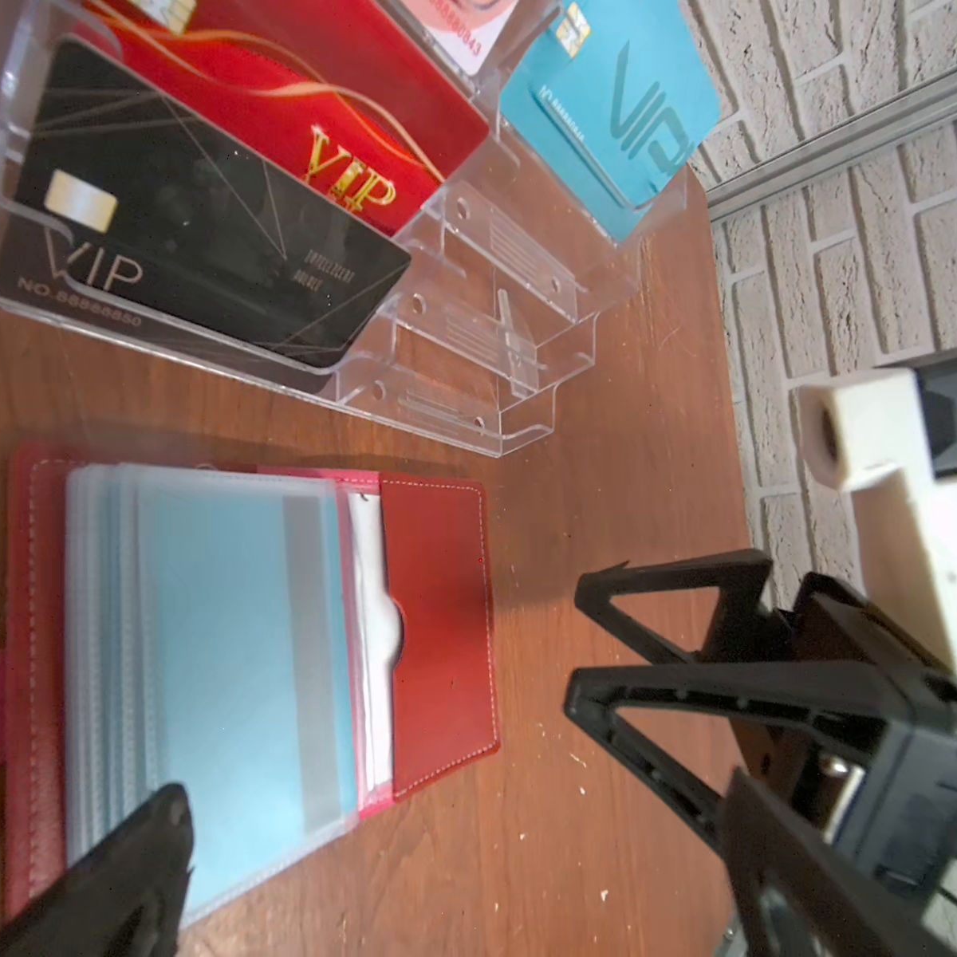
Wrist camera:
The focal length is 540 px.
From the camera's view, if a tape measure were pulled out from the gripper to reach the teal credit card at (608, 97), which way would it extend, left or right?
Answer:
Right.
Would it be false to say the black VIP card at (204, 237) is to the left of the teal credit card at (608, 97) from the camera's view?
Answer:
No.
